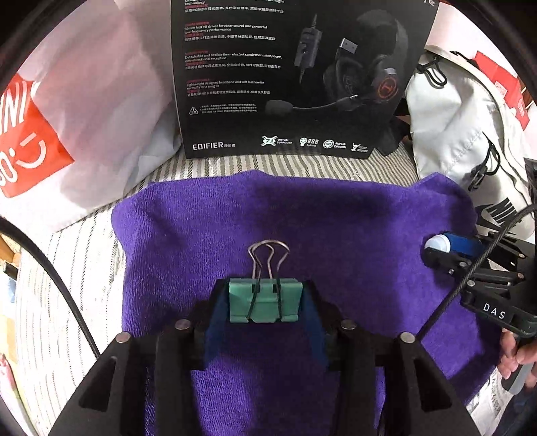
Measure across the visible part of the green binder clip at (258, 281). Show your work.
Actual span ≈ 3.8 cm
Edges: (229, 281), (298, 281)
Span in pixels = 298 - 229 = 69 px
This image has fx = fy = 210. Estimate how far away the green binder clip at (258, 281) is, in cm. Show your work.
Depth = focal length · actual span / span in pixels = 210 · 3.8 / 69 = 11.6 cm
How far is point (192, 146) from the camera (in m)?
0.17
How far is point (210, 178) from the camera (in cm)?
12.5
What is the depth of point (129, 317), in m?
0.08
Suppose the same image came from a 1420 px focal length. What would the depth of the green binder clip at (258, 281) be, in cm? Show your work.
Depth = focal length · actual span / span in pixels = 1420 · 3.8 / 69 = 78.2 cm
